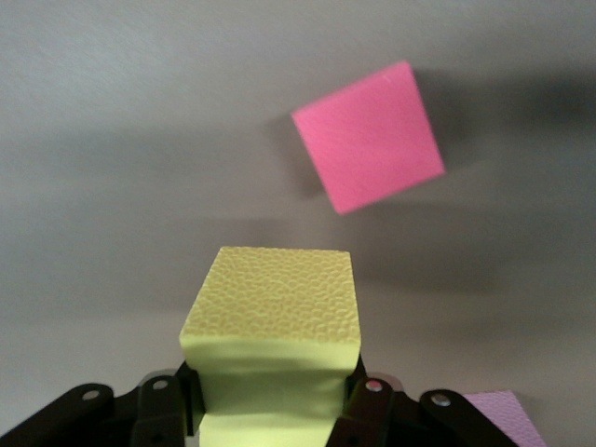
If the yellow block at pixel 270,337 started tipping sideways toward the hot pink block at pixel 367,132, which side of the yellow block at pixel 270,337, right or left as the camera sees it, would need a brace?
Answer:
right
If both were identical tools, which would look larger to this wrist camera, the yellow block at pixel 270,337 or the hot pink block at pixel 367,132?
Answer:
the yellow block
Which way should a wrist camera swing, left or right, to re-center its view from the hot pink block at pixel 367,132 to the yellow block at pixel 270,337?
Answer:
left
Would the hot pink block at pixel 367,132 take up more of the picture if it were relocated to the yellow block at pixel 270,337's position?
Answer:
yes
